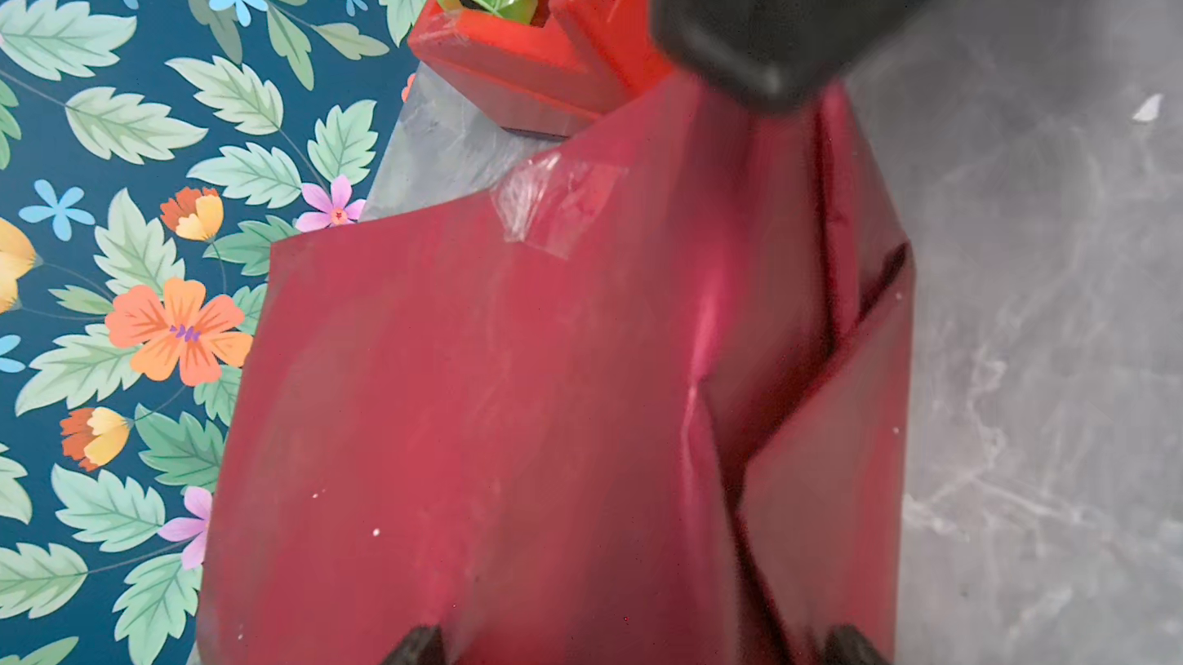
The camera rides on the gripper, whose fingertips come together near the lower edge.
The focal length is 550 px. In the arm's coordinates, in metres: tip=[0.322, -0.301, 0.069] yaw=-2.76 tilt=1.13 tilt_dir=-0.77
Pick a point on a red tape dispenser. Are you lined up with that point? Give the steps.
Red tape dispenser: pixel (564, 54)
Where the gripper would land, going straight down: (635, 662)
Offset right in the picture ≈ -0.030 m
Offset up in the picture ≈ 0.179 m
Picture right, in the arm's axes = (cos(yaw), sin(yaw)) = (cos(-2.76), sin(-2.76)) = (-0.928, -0.372)
Picture up, in the arm's axes = (-sin(yaw), cos(yaw)) = (0.372, -0.928)
Move = offset right × picture right + offset up × picture up = -0.030 × (-0.928, -0.372) + 0.179 × (0.372, -0.928) = (0.094, -0.155) m
New position = tip + move = (0.322, -0.301) + (0.094, -0.155) = (0.416, -0.456) m
Length of the move = √(0.094² + (-0.155)²) = 0.181 m
Lined up (within 0.02 m)? 0.181 ≥ 0.02, so no
